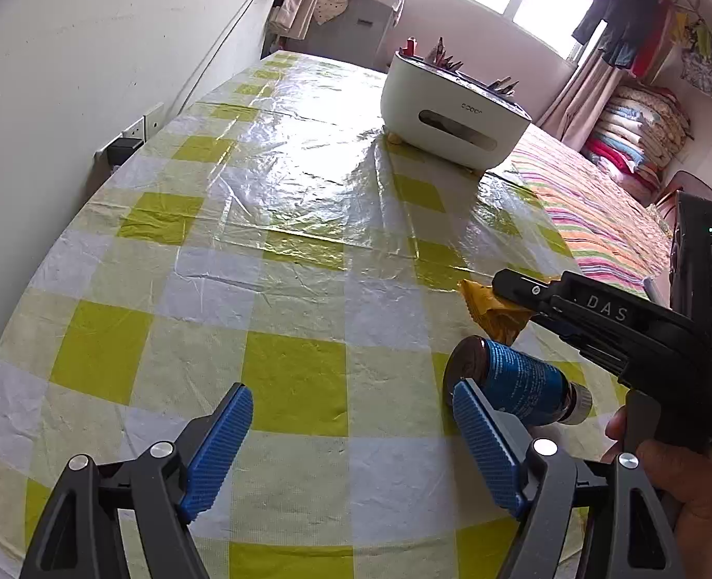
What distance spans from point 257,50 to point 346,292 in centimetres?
140.5

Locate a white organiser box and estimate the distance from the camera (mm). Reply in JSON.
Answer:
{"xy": [451, 108], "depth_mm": 336}

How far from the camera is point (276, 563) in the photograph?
98mm

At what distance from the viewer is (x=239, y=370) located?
0.504ft

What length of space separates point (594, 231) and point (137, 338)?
2.319 feet

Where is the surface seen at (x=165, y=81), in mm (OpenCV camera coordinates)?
(-429, -477, 513)

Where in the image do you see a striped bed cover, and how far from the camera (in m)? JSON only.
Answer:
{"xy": [598, 218], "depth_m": 0.570}

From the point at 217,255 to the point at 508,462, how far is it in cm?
19.5

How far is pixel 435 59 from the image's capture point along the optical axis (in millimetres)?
377

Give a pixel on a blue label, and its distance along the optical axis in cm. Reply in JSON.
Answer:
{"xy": [514, 381], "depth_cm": 15.2}

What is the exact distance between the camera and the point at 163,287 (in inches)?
6.60

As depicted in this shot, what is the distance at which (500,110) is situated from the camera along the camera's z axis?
1.079ft

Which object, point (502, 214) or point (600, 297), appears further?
point (502, 214)

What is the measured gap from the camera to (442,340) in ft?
0.68

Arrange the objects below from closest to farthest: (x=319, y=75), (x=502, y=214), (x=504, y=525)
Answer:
1. (x=504, y=525)
2. (x=502, y=214)
3. (x=319, y=75)

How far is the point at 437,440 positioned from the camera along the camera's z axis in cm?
16.1

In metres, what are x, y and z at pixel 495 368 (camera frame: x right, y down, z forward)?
(0.073, 0.040, 0.152)

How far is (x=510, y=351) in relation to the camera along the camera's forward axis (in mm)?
162

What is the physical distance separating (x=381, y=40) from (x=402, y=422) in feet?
6.72
